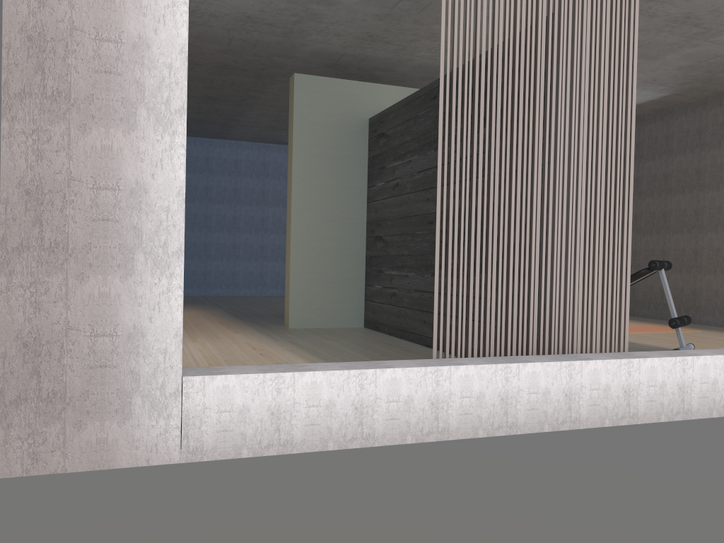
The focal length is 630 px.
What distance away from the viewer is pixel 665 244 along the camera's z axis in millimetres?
8192

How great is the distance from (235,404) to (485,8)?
2.05 m

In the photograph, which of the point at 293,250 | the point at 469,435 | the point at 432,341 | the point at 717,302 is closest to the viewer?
the point at 469,435

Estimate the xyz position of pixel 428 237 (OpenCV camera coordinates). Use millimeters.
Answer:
(542, -278, 5085)

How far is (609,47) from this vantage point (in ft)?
10.4

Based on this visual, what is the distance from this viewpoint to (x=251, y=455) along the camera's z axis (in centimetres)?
233

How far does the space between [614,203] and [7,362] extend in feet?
9.04

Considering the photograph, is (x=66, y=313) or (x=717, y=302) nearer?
(x=66, y=313)

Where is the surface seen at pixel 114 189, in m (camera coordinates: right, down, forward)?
(-0.85, -0.28, 2.14)

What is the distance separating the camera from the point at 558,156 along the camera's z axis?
3.01 meters

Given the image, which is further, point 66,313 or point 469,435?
point 469,435

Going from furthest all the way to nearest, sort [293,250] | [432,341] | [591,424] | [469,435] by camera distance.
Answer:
1. [293,250]
2. [432,341]
3. [591,424]
4. [469,435]

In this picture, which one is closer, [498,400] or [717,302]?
[498,400]

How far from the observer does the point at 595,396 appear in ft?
9.41

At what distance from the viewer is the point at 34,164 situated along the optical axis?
6.74ft

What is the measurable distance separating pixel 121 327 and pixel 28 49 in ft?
3.13

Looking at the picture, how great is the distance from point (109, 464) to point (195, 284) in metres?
9.08

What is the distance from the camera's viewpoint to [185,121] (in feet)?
7.26

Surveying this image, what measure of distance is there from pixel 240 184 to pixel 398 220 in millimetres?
6177

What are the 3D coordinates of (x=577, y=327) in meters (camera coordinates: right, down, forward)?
(1.06, 0.28, 3.08)

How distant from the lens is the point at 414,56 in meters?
6.34

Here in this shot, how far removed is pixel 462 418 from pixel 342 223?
12.9ft

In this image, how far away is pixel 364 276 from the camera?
6461 mm
